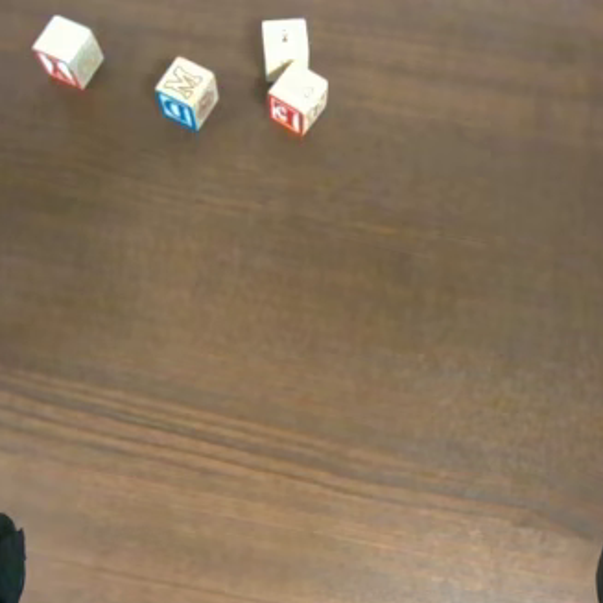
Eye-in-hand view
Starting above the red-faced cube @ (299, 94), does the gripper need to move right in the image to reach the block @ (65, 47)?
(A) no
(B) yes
(A)
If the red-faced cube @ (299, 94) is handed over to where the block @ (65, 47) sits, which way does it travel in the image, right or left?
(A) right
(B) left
(B)
